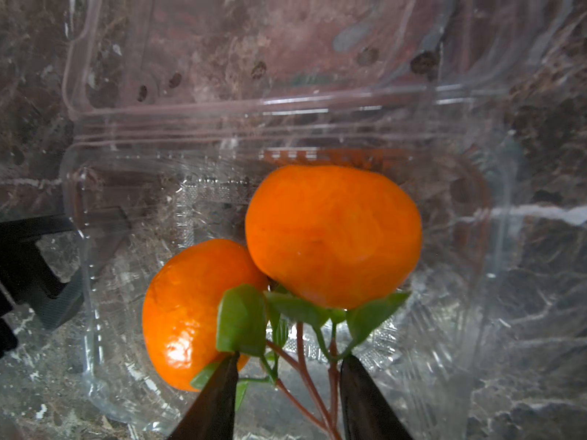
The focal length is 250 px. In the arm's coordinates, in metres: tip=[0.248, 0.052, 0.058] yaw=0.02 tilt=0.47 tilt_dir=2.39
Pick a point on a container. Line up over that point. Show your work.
Container: at (169, 159)
Spot straight below the gripper: (318, 308)
Error right in the picture ≈ -0.100 m
Error up in the picture ≈ 0.081 m
Picture right, in the arm's axes = (cos(yaw), sin(yaw)) = (cos(0.02), sin(0.02)) = (1.000, 0.020)
Picture up, in the arm's axes = (-sin(yaw), cos(yaw)) = (-0.020, 1.000)
Move = error right × picture right + error up × picture up = -0.100 × (1.000, 0.020) + 0.081 × (-0.020, 1.000) = (-0.102, 0.079) m
Goal = tip + move = (0.248, 0.052) + (-0.102, 0.079) = (0.146, 0.131) m
Distance to move = √((-0.102)² + 0.079²) = 0.129 m
Already lined up (within 0.02 m)? 0.129 ≥ 0.02, so no
